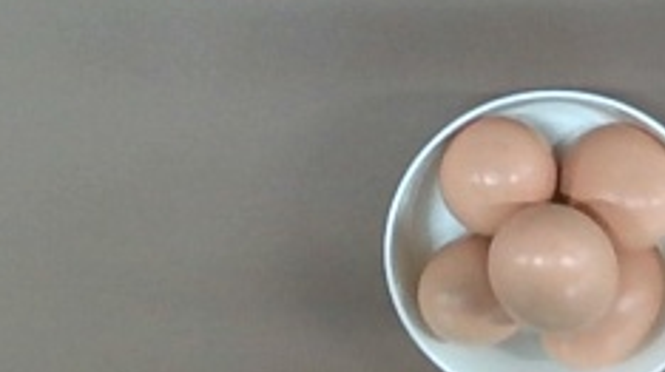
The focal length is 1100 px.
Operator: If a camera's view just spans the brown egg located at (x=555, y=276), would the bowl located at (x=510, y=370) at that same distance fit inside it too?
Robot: no
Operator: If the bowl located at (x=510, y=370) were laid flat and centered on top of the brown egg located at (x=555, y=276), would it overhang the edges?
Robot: yes
